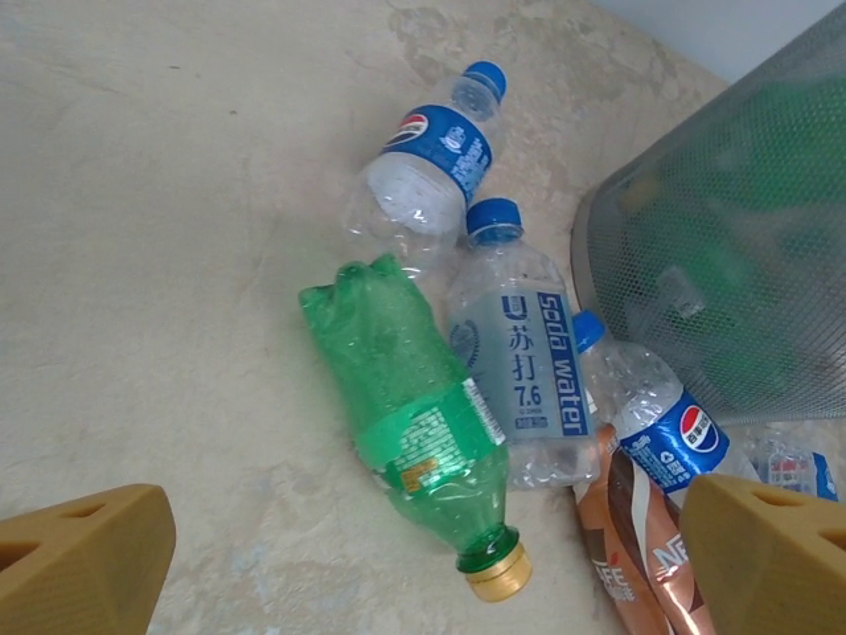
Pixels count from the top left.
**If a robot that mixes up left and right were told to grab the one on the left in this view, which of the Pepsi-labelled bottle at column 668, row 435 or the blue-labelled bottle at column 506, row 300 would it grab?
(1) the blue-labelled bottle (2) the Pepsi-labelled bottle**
(2) the Pepsi-labelled bottle

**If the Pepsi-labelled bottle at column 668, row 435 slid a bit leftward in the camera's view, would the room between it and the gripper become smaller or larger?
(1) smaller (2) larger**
(1) smaller

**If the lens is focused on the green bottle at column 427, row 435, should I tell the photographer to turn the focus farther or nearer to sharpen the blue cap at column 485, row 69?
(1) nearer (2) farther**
(2) farther

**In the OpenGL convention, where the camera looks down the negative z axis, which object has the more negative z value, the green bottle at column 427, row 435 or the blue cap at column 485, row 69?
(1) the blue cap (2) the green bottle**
(1) the blue cap

